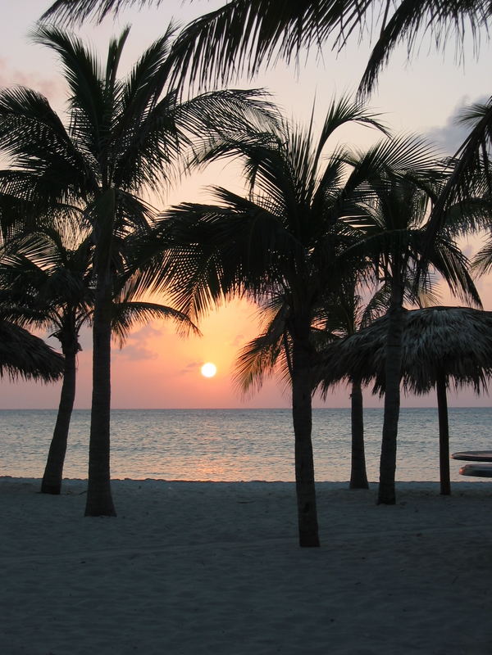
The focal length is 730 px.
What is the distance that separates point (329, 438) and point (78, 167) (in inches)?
2160

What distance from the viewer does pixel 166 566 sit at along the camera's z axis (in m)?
7.50

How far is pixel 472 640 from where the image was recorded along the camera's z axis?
4.86 meters

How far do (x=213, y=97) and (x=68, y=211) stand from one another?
3.36 meters

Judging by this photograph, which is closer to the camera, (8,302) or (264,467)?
(8,302)

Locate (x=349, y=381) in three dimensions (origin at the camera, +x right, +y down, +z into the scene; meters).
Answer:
(2.14, 1.12, 14.98)

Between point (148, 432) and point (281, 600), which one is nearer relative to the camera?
point (281, 600)

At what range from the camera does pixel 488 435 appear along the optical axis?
67.6m

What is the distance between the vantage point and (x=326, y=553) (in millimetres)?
8070

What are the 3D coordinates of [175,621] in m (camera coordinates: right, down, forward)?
(-0.52, 2.19, 5.42)

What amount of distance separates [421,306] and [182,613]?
12.1 m

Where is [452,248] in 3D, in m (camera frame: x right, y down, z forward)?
(2.49, -0.96, 8.78)

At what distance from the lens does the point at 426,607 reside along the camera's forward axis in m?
5.75

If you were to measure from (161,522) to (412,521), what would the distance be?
372 cm

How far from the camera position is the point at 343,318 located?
16.1 meters

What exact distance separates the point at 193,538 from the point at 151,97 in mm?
6668

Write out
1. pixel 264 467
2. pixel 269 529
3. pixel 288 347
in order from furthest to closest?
1. pixel 264 467
2. pixel 288 347
3. pixel 269 529

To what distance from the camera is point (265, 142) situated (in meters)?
8.11

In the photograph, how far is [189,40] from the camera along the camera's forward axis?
13.7 ft

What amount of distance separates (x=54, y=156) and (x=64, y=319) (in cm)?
441

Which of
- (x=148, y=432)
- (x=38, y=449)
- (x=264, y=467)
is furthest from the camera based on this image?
(x=148, y=432)

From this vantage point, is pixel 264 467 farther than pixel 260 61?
Yes

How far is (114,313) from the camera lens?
11414 mm
